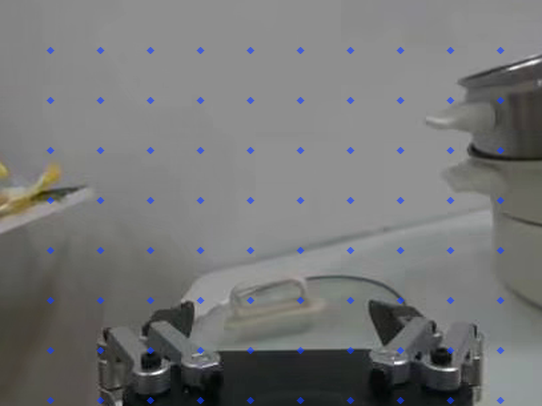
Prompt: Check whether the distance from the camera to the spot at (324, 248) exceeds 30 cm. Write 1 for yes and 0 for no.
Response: 1

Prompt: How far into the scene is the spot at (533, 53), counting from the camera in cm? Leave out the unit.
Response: 66.2

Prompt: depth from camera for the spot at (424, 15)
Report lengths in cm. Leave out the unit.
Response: 66.8

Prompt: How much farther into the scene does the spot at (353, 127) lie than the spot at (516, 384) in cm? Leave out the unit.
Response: 39.1

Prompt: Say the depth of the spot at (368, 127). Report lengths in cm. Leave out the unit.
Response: 71.8

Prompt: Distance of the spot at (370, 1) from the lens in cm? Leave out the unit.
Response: 67.3

